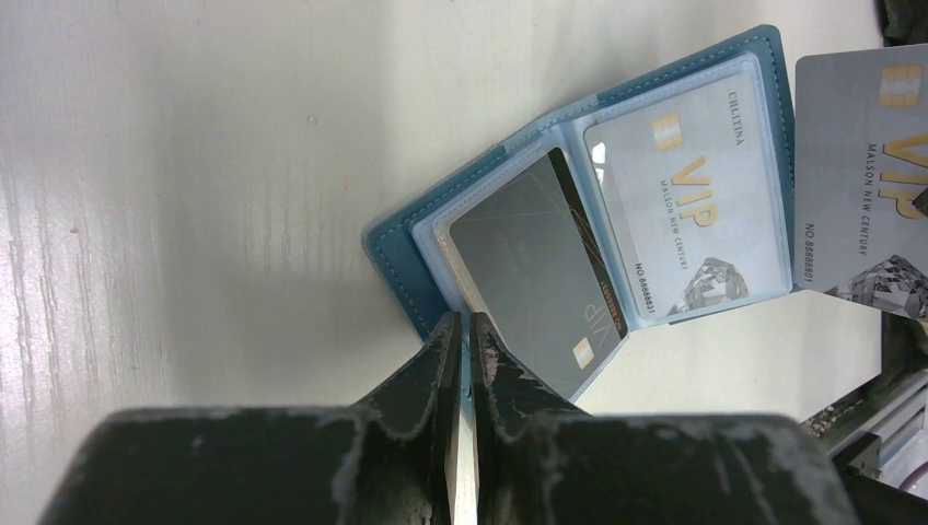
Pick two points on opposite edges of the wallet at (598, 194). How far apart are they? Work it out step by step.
Physical span ≈ 9.6 cm
Edge pixels: (557, 110), (662, 323)
Apparent span = √((662 − 557)² + (323 − 110)²) = 237 px
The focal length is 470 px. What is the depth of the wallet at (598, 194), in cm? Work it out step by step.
Distance = focal length × physical span / apparent span = 470 × 9.6 / 237 = 19.0 cm
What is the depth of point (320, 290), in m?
0.13
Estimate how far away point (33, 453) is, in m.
0.10
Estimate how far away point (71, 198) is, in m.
0.10
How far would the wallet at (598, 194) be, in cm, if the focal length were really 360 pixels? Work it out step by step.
Distance = focal length × physical span / apparent span = 360 × 9.6 / 237 = 14.6 cm
